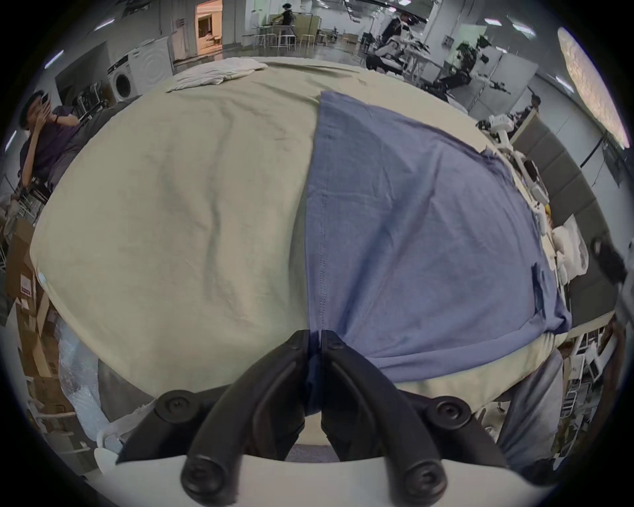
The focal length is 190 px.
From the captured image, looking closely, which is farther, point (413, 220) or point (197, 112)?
point (197, 112)

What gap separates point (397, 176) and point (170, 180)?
0.917 ft

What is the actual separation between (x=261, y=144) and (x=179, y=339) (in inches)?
9.04

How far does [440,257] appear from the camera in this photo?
0.17 m

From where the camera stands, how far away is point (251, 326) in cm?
12.7

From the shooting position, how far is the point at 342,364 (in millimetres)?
72

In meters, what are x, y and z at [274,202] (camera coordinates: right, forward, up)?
(-0.041, 0.172, 0.050)

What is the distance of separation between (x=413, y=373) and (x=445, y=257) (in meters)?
0.12

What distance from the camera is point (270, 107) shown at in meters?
0.25

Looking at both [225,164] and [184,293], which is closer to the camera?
[184,293]

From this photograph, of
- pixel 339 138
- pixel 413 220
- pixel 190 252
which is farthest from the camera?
pixel 339 138

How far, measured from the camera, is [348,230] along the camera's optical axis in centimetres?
16.9

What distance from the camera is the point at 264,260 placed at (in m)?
0.15

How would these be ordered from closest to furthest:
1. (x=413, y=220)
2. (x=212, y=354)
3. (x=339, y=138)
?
(x=212, y=354)
(x=413, y=220)
(x=339, y=138)

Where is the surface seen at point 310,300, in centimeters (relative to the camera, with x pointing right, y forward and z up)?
(-0.5, 13.8, -3.5)

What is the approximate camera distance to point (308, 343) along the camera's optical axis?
9.3cm

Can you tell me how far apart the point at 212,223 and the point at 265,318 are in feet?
0.32

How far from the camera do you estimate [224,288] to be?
0.14 m

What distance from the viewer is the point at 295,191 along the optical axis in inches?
7.10

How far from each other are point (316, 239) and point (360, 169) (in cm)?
11.3

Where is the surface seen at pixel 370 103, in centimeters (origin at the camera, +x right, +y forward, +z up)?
(11.9, 31.7, 33.5)

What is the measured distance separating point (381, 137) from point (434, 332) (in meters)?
0.27

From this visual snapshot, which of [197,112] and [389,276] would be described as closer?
[389,276]
